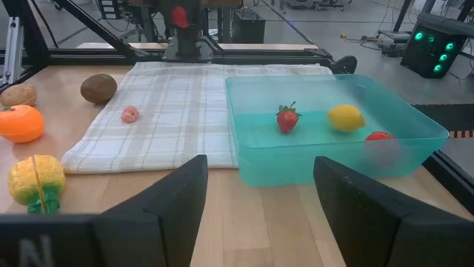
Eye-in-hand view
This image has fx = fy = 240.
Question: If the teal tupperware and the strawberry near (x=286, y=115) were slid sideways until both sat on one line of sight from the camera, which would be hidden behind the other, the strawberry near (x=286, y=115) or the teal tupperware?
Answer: the strawberry

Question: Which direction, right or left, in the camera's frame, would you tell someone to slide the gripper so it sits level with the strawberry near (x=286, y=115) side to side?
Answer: right

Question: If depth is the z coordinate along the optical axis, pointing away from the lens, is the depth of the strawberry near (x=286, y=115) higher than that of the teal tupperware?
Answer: yes

